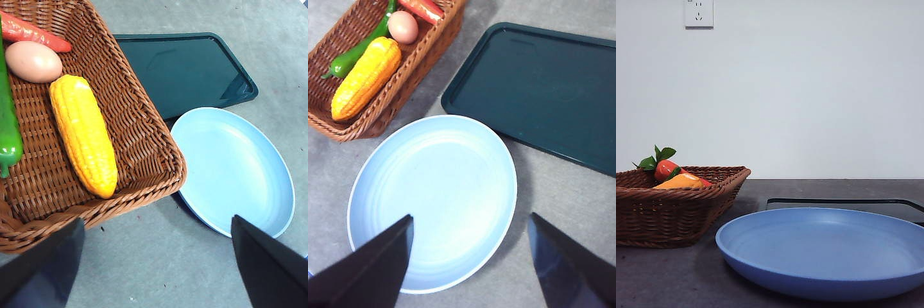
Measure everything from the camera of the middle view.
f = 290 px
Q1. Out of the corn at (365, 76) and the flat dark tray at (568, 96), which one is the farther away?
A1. It's the corn.

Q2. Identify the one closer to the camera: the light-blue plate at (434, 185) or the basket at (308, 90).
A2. Should be the light-blue plate.

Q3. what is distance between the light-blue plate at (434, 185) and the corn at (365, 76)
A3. approx 18.2 centimeters

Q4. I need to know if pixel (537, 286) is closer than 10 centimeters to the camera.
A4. no

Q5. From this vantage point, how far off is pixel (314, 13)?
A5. It's about 63.6 centimeters away.

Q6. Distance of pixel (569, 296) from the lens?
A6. I'd say 8.2 centimeters.

